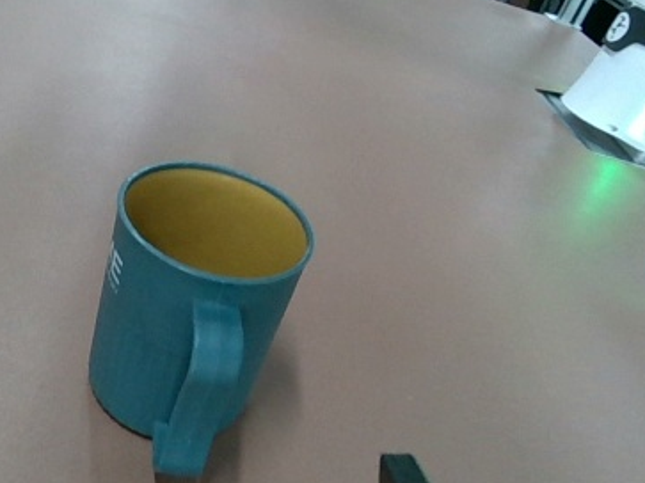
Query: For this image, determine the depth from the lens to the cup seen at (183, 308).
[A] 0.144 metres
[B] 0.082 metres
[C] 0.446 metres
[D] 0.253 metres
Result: [D] 0.253 metres
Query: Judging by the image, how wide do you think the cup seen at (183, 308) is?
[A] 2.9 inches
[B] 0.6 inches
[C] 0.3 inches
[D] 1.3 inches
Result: [A] 2.9 inches
